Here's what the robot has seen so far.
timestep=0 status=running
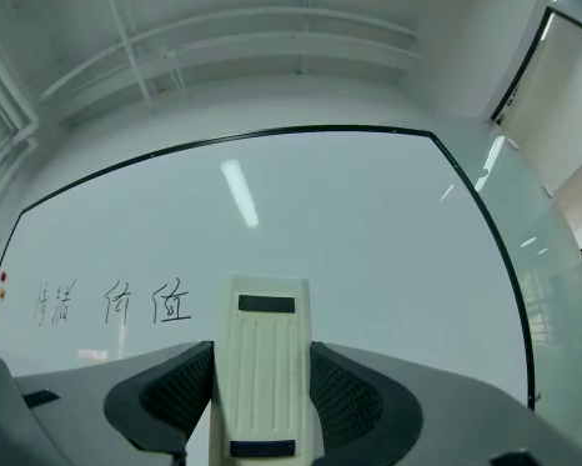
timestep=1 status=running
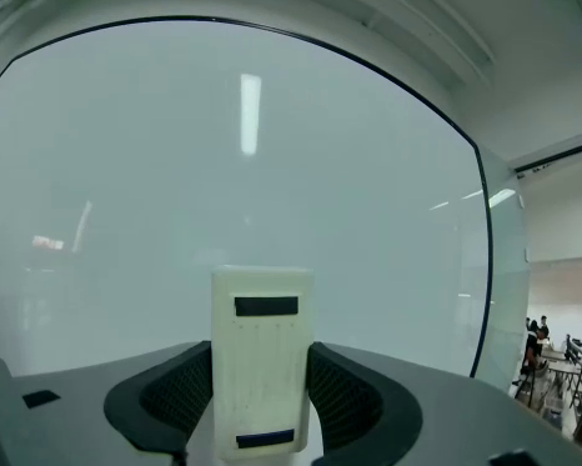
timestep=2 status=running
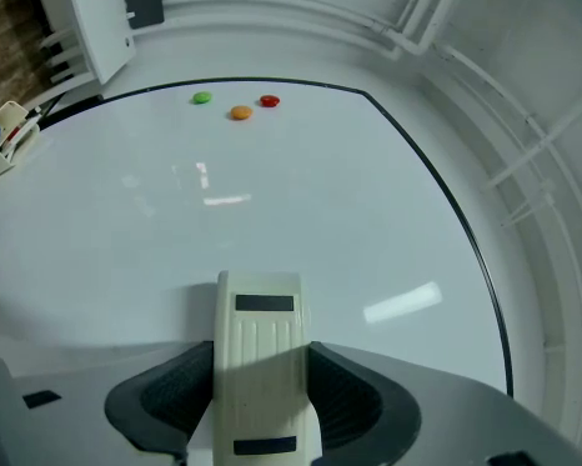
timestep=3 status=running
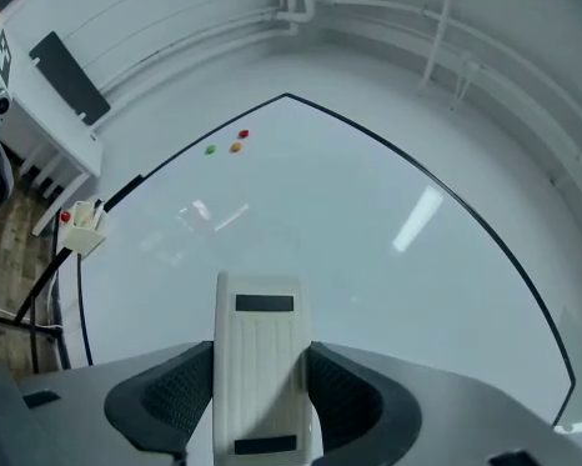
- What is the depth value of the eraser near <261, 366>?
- approximately 78 mm
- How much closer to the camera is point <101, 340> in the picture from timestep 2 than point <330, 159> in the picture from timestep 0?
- 190 mm
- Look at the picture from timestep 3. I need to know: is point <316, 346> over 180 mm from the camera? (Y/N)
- N
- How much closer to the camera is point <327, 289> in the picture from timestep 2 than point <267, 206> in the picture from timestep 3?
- 230 mm
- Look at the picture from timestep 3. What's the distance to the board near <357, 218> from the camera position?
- approximately 336 mm
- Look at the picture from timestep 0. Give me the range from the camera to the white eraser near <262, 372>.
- approximately 86 mm
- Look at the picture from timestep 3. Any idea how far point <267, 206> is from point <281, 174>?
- approximately 90 mm
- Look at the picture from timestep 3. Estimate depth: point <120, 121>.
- approximately 1097 mm
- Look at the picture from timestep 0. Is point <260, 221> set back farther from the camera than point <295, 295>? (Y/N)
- Y
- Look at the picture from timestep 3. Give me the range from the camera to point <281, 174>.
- approximately 405 mm
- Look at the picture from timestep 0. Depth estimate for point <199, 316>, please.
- approximately 157 mm
